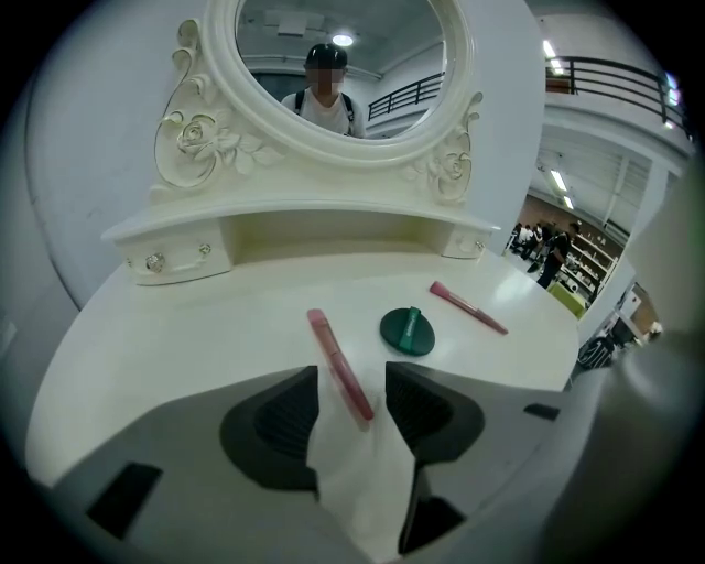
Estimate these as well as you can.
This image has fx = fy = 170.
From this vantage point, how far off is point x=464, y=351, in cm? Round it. 14
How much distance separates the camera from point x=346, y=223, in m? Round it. 0.32
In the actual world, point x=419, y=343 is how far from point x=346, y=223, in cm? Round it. 26
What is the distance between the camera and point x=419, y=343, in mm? 137
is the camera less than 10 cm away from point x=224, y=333 Nope.
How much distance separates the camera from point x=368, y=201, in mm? 217
